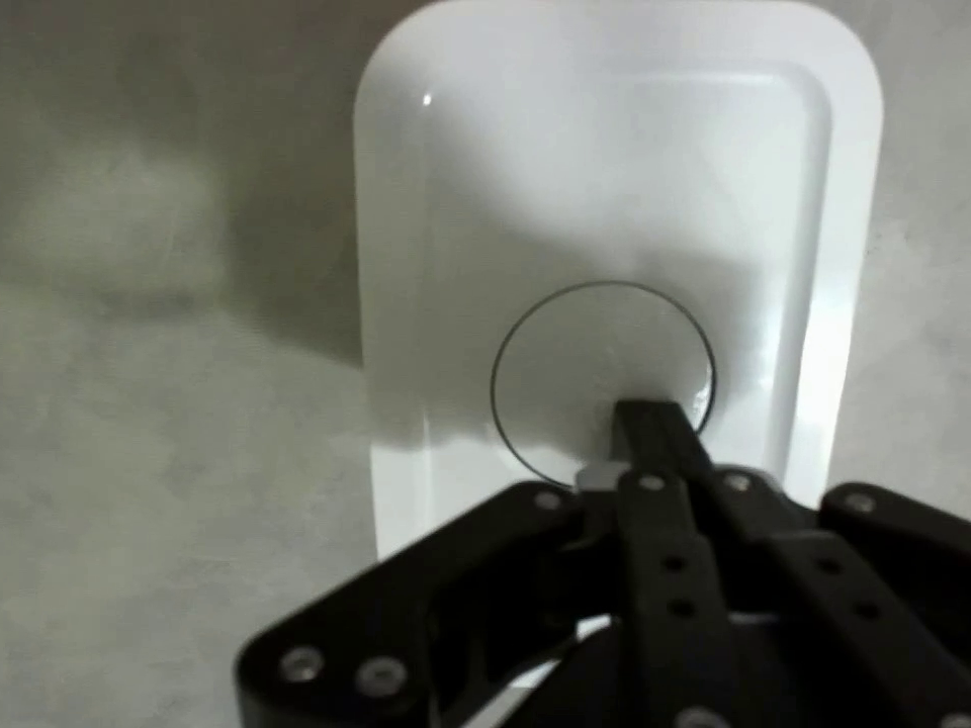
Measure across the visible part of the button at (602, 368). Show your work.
True size ≈ 5.4 cm
Edges: (492, 419), (698, 325)
Apparent size = √((698 - 492)² + (419 - 325)²) = 226 px
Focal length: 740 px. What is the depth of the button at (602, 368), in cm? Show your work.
Distance = focal length · true size / apparent size = 740 · 5.4 / 226 = 17.7 cm
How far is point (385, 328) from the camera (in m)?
0.172
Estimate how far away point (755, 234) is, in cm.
16.7
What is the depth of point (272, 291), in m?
0.317
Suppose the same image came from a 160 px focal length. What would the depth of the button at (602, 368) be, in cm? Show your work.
Distance = focal length · true size / apparent size = 160 · 5.4 / 226 = 3.8 cm
